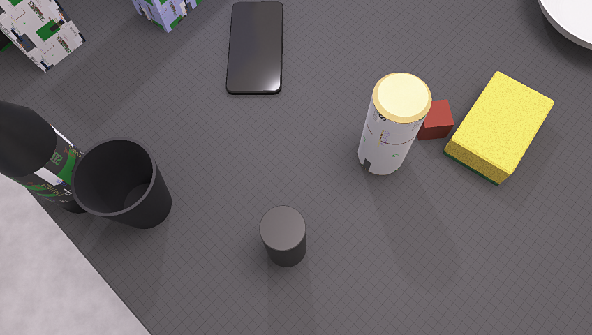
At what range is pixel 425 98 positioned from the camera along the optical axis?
0.39 meters

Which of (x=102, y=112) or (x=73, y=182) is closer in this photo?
(x=73, y=182)

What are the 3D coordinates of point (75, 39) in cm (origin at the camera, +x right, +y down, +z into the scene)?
(-29.0, -16.8, 57.4)

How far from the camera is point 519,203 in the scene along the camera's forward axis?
1.602ft

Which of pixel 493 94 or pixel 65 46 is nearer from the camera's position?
pixel 493 94

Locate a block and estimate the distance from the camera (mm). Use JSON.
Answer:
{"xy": [436, 121], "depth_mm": 493}

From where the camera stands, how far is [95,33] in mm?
595

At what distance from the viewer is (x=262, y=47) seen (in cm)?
56.9

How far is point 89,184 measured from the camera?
43.4cm

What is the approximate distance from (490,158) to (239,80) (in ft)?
1.01

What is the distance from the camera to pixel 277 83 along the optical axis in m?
0.55

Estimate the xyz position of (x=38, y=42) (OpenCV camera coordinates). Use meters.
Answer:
(-0.316, -0.154, 0.536)

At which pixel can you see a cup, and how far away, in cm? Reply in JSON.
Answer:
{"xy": [121, 183], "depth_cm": 48.3}

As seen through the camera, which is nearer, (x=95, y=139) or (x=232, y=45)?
(x=95, y=139)

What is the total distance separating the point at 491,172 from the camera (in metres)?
0.48

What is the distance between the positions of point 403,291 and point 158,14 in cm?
44.9

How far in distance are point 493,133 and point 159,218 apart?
0.38 m

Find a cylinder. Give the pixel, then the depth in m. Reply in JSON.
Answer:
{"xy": [284, 235], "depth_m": 0.393}

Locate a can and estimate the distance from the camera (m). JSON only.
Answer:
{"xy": [393, 121], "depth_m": 0.386}

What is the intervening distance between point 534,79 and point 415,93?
9.99 inches

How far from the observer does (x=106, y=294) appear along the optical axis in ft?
3.92
